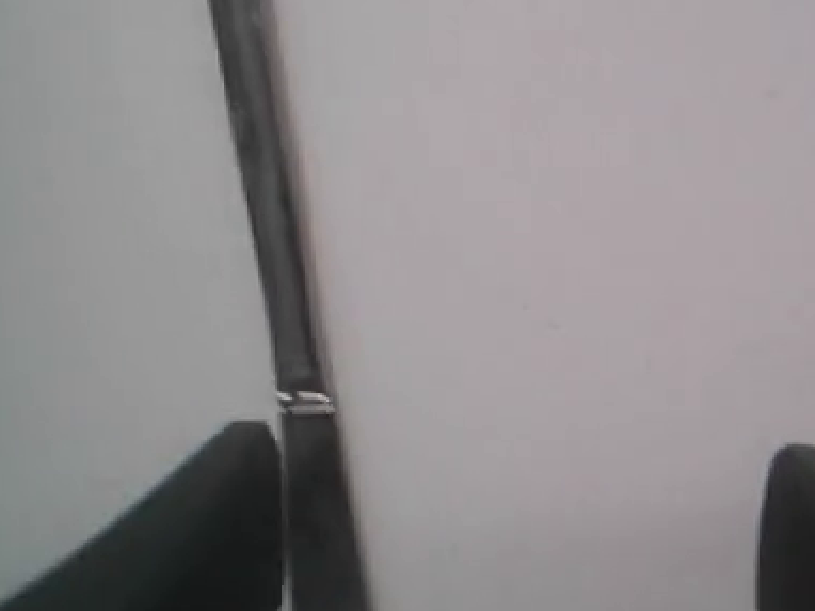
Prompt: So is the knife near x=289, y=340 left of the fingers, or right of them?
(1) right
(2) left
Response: (2)

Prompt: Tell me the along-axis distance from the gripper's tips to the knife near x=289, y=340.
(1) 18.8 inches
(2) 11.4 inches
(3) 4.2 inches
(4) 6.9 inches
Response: (3)

